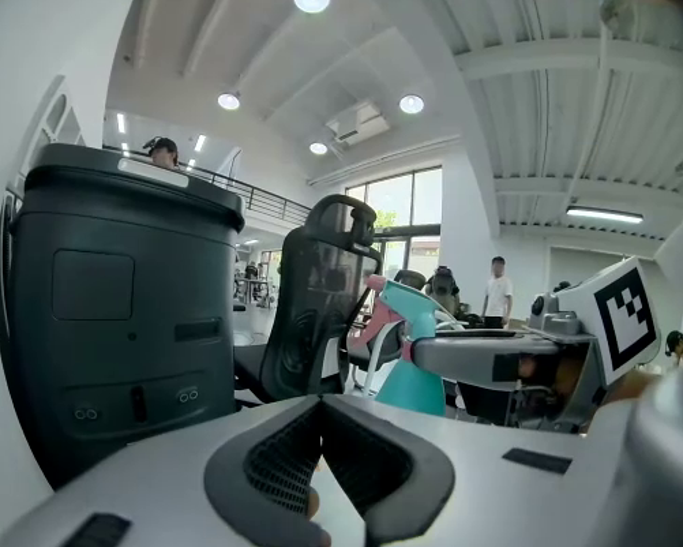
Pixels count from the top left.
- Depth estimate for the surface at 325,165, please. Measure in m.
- Maybe 6.41 m.
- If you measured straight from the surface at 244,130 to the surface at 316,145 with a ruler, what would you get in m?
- The distance is about 2.02 m.
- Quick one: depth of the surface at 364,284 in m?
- 0.87 m, roughly.
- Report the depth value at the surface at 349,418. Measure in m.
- Estimated at 0.08 m.
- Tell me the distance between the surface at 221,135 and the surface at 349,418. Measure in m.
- It comes to 6.47 m.
